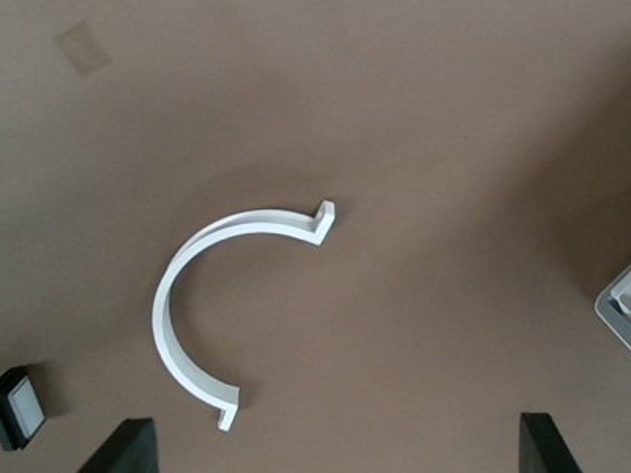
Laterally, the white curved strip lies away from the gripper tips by 1.6 in to the left.
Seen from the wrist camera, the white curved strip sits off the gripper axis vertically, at 0.6 in up.
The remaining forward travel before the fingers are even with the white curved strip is 10.7 in.
